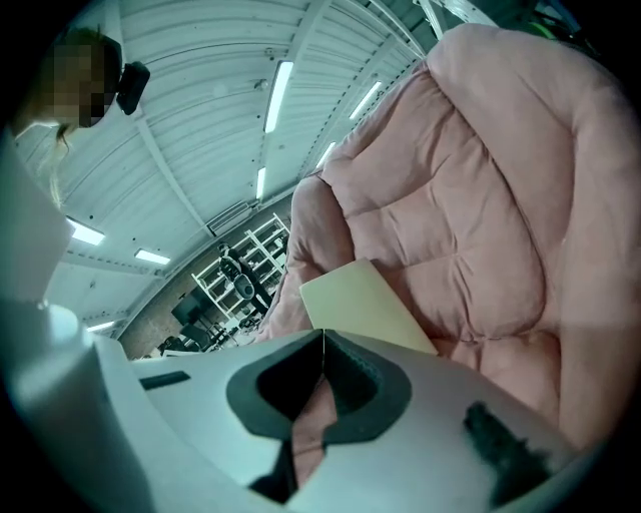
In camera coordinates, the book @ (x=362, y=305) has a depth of 0.260m.
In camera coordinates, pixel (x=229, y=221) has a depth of 4.146m.
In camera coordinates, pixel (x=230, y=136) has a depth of 2.047m.
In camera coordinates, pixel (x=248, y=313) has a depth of 4.067m.
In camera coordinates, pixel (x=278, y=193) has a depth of 5.060m.
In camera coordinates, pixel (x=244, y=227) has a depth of 4.507m.
